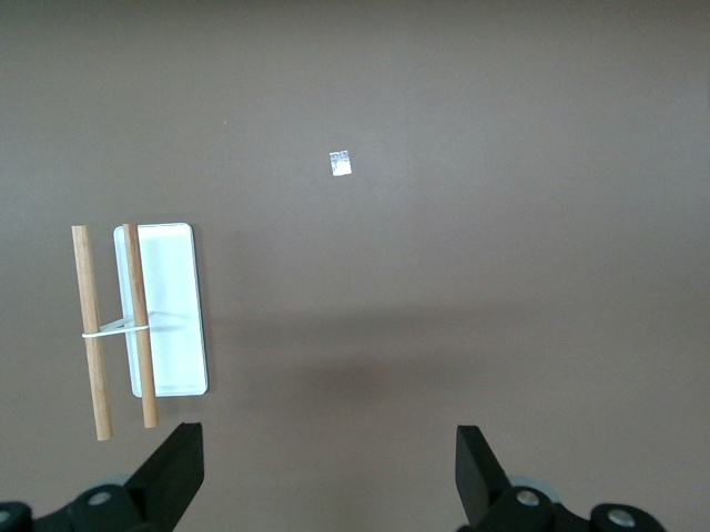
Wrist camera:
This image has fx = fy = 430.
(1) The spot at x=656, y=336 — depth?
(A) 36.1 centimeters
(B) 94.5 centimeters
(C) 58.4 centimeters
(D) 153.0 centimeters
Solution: (C) 58.4 centimeters
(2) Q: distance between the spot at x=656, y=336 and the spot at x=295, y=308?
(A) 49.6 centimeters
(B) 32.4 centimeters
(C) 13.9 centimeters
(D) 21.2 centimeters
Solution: (A) 49.6 centimeters
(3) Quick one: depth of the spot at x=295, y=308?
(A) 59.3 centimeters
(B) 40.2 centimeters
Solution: (A) 59.3 centimeters
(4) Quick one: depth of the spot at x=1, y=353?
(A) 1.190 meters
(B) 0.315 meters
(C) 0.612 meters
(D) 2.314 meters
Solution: (C) 0.612 meters
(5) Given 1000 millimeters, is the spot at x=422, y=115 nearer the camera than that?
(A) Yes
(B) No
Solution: (A) Yes
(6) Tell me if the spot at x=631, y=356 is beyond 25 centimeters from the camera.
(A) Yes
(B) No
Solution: (A) Yes
